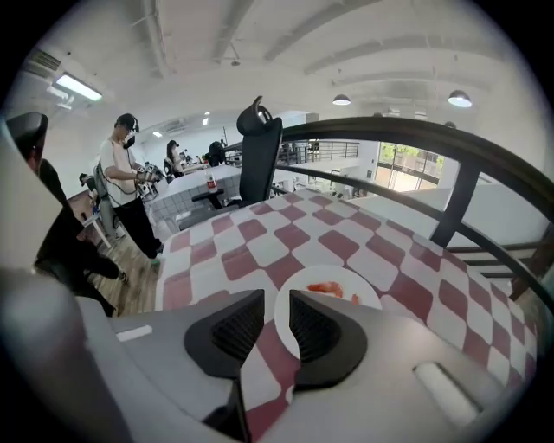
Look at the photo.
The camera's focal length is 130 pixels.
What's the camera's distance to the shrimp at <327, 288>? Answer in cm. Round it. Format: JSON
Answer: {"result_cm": 18}
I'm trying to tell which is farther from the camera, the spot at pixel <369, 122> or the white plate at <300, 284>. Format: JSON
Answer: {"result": "spot at pixel <369, 122>"}
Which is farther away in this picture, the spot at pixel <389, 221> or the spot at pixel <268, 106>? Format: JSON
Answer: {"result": "spot at pixel <268, 106>"}
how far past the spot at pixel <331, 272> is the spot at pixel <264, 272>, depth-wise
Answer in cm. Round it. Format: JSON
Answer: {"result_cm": 4}
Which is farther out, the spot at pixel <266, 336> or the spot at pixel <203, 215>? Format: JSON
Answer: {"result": "spot at pixel <203, 215>"}
